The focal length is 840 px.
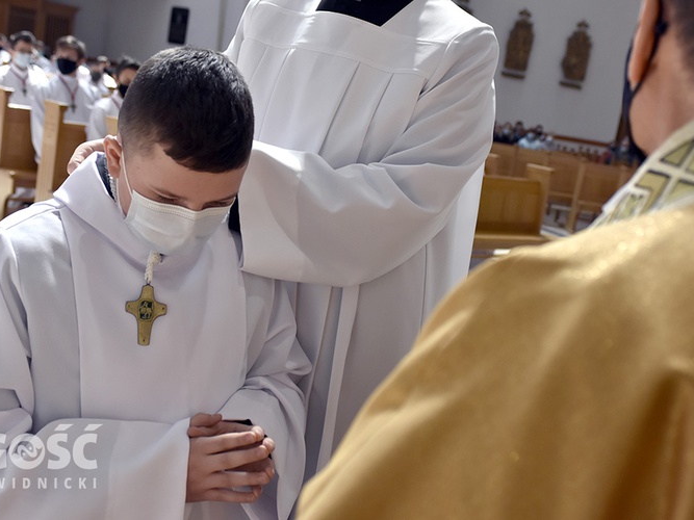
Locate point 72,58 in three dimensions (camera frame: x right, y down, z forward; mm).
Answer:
(-3583, -2626, 10942)

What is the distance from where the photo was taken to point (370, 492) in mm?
721

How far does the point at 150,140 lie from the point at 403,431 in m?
1.18

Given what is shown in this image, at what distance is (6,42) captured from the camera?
57.3 ft

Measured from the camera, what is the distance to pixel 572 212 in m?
12.4

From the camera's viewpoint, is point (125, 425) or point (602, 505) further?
point (125, 425)

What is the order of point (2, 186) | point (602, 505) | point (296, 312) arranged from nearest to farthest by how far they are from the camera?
1. point (602, 505)
2. point (296, 312)
3. point (2, 186)

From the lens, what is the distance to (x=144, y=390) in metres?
1.79

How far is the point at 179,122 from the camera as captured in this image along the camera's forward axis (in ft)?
5.59

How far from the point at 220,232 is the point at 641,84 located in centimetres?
133

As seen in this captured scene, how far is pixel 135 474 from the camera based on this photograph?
1651 mm

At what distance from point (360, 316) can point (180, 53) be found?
2.58 ft

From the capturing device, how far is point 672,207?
72 cm

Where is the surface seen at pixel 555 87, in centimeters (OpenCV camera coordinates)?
(508, -421, 2067)

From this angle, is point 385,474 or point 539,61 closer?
point 385,474

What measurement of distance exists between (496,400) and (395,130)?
1.50 meters

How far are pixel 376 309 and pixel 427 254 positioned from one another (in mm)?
218

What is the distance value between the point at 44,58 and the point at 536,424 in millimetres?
17322

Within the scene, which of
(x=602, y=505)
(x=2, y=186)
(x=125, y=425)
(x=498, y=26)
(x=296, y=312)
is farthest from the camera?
(x=498, y=26)

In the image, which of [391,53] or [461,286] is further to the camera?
[391,53]

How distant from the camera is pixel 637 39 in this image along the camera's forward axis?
0.80m

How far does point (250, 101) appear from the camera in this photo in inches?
70.5

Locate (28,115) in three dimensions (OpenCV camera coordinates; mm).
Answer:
(-3037, -1375, 7997)
